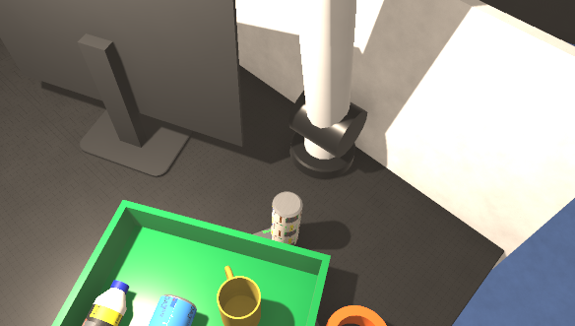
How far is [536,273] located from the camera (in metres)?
1.67

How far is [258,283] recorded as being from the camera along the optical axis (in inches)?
31.36

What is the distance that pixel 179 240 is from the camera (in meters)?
0.84

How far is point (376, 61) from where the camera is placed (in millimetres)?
809

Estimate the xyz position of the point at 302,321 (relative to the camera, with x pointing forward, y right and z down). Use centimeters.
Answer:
(75.9, 2.6, 28.2)

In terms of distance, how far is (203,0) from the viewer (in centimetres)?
62.0

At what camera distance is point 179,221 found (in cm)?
78.4

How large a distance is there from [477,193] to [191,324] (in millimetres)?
579

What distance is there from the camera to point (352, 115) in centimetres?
83.3

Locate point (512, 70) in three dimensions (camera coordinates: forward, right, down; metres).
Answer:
(0.639, 0.323, -0.132)

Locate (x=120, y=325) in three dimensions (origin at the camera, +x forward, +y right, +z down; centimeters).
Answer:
(73.8, -29.3, 28.4)

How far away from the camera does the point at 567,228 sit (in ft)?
5.89

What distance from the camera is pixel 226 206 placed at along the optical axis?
89.4 centimetres

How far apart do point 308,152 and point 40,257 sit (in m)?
0.57

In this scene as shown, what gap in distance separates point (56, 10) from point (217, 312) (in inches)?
23.46
